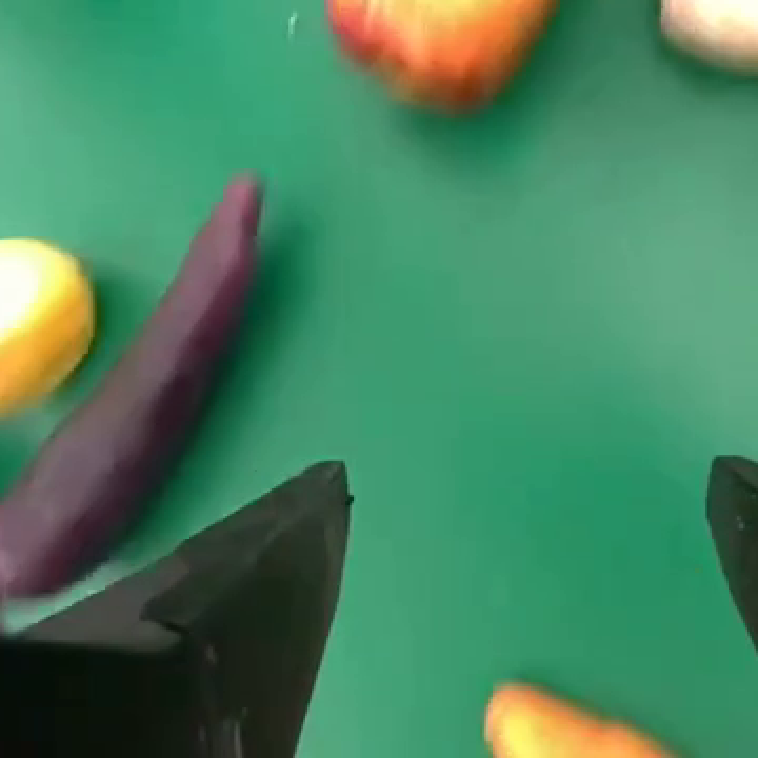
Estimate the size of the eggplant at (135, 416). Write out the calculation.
Real size ~ 14.6 cm
Edges: (5, 596), (256, 252)
Size in pixels = sqrt((256 - 5)**2 + (596 - 252)**2) = 426 px
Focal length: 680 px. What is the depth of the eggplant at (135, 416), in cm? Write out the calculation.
Depth = focal length * real size / size in pixels = 680 * 14.6 / 426 = 23.3 cm
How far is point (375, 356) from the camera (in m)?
0.24
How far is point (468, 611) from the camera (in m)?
0.23
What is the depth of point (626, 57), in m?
0.23
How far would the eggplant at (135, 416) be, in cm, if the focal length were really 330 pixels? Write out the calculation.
Depth = focal length * real size / size in pixels = 330 * 14.6 / 426 = 11.3 cm
